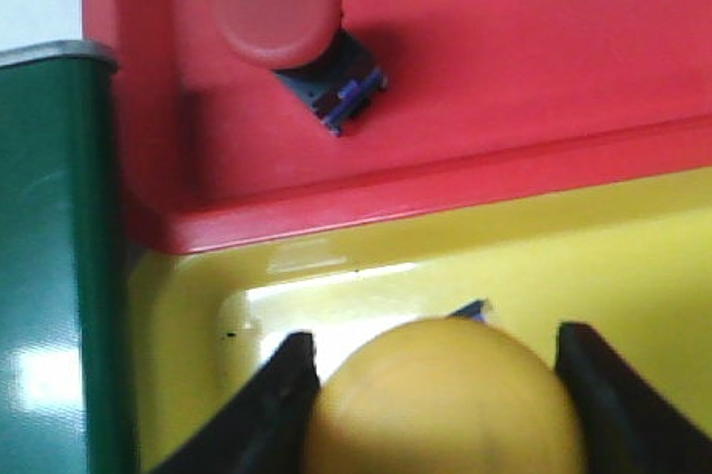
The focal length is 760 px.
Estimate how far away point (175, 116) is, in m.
0.297
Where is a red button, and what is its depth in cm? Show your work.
Position in the image: (278, 13)
Edge pixels: (216, 10), (340, 10)
Size in pixels = 340 - 216 = 124 px
Physical size: about 3.7 cm
Depth = focal length * physical size / size in pixels = 760 * 3.7 / 124 = 22.7 cm
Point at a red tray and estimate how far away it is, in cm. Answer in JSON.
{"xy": [590, 5], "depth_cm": 29.7}
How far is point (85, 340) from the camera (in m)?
0.221
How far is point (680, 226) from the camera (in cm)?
27.7
